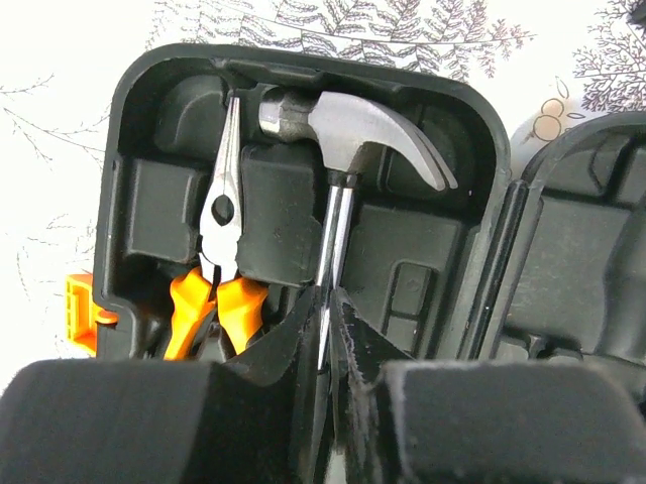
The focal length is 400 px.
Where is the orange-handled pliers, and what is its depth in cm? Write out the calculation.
Location: (238, 296)
Edges: (217, 312), (235, 97)
Span in the image = √((235 − 217)² + (312 − 97)²) = 216 px
Physical span ≈ 8.9 cm
Depth = focal length × physical span ÷ span in the image = 400 × 8.9 ÷ 216 = 16.5 cm
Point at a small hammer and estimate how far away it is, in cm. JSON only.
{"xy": [348, 125], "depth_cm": 13.0}
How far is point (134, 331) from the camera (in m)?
0.16
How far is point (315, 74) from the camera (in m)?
0.13
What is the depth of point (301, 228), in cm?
15.1
